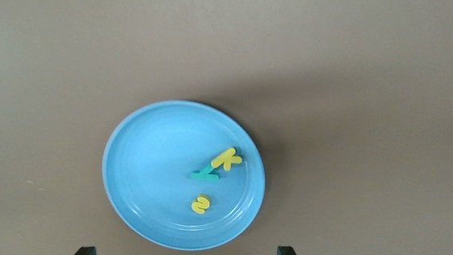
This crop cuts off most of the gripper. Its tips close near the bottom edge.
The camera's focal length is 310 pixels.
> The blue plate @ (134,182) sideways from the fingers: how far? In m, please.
left 0.084 m
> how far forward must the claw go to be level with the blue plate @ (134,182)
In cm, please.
22.8 cm
